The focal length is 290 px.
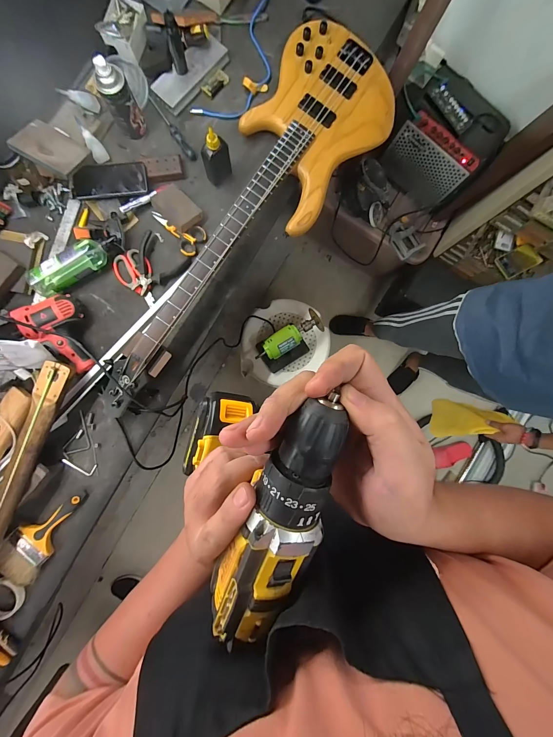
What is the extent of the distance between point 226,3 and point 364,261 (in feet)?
2.869

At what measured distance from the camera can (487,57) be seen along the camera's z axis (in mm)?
827

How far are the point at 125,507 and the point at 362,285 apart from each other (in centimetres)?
160.5

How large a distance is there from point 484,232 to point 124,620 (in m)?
1.265

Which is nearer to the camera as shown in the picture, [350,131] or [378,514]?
[378,514]

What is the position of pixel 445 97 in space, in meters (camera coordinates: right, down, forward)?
(0.504, -0.807, 0.871)

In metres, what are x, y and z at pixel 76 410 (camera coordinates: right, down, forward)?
(-0.475, 0.100, 0.696)

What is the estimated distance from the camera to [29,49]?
585 millimetres

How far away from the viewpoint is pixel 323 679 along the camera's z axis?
178 millimetres

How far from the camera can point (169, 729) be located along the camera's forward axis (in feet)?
0.584

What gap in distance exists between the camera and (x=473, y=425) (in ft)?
3.049

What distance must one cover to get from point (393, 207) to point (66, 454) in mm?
1329

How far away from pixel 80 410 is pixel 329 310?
45.62 inches

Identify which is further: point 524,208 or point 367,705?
point 524,208

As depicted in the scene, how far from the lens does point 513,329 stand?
0.625 metres

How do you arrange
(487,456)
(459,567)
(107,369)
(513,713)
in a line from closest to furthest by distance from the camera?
(513,713) → (459,567) → (107,369) → (487,456)

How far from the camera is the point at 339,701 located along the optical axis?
0.170 m

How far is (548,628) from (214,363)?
54.53 inches

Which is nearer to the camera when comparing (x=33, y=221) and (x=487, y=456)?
(x=33, y=221)

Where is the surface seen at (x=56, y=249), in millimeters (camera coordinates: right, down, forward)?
(-538, -291, 715)

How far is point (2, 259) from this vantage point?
2.176 ft

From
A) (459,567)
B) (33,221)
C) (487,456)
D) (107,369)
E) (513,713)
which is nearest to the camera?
(513,713)

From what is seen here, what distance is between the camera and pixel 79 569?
1347 mm
